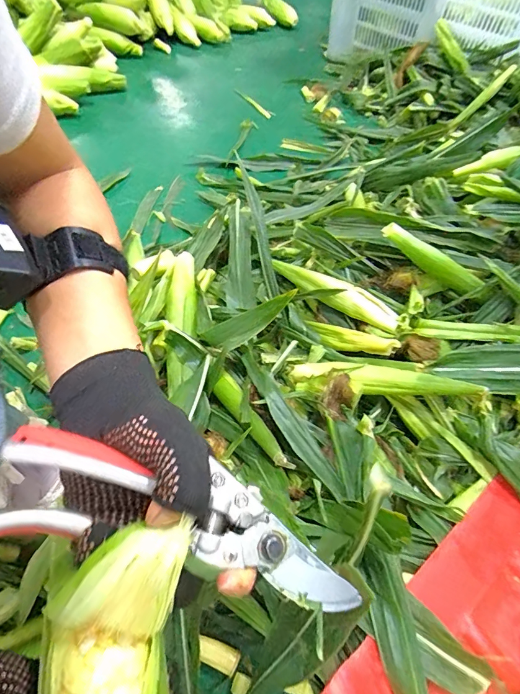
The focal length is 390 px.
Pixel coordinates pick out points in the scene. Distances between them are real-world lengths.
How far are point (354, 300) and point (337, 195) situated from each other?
0.29 meters

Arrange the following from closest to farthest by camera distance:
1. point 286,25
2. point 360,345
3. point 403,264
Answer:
1. point 360,345
2. point 403,264
3. point 286,25

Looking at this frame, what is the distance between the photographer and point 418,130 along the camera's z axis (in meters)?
0.93

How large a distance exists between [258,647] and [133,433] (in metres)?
0.30

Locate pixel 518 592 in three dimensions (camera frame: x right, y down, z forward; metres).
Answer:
(0.226, 0.215, 0.341)

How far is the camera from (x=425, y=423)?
0.41 meters

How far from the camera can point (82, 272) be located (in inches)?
10.50

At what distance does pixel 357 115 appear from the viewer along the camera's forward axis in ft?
3.35

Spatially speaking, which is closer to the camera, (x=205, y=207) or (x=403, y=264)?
(x=403, y=264)

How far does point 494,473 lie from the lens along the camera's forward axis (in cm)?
37.4

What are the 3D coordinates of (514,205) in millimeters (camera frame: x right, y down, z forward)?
(315, -175, 482)

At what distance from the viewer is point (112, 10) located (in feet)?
3.72

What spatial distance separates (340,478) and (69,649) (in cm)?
25.9

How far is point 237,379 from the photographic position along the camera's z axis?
1.504ft

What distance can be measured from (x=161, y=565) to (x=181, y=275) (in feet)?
1.37

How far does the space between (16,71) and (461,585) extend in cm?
49.0

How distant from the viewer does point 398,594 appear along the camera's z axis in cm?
30.7

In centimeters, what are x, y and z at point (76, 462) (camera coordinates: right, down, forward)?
(-8.9, 5.6, 18.9)

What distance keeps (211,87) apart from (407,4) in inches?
23.32

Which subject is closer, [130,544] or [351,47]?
[130,544]

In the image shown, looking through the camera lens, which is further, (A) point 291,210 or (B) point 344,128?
(B) point 344,128

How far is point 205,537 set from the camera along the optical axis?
19.9 cm

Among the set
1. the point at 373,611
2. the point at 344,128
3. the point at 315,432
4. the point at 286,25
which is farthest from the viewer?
the point at 286,25
